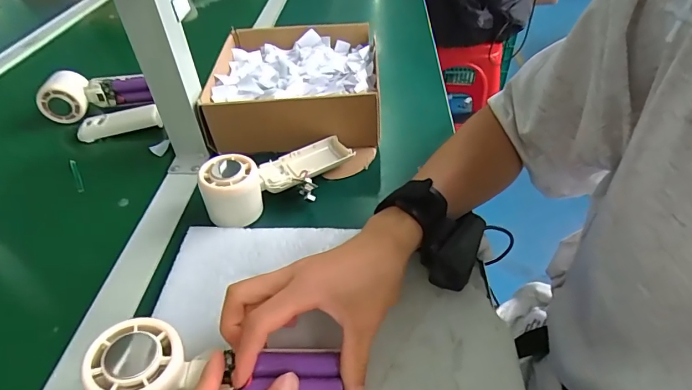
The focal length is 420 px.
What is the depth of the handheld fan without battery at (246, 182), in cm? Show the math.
Edges: (198, 182), (355, 155)
Real size ≈ 16.4 cm
Apparent size = √((355 - 198)² + (182 - 155)²) = 159 px
Depth = focal length · real size / apparent size = 420 · 16.4 / 159 = 43.3 cm
